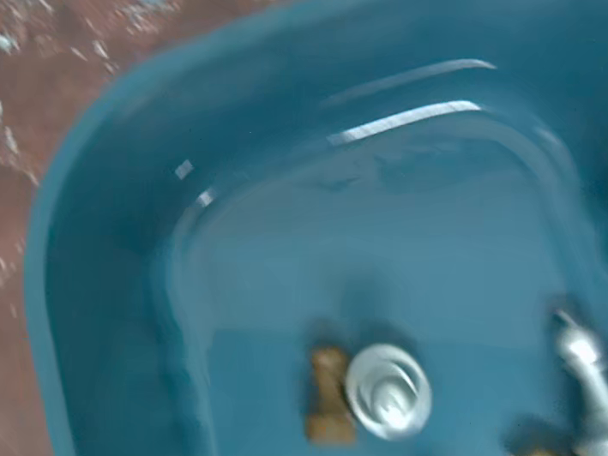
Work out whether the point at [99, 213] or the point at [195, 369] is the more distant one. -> The point at [195, 369].
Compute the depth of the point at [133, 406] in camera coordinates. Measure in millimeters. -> Approximately 156 mm.
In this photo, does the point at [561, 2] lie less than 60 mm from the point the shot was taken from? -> No.
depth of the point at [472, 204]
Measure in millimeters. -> Approximately 186 mm.
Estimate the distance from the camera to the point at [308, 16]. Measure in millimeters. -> Approximately 135 mm.
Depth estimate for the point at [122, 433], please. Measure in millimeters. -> Approximately 147 mm.
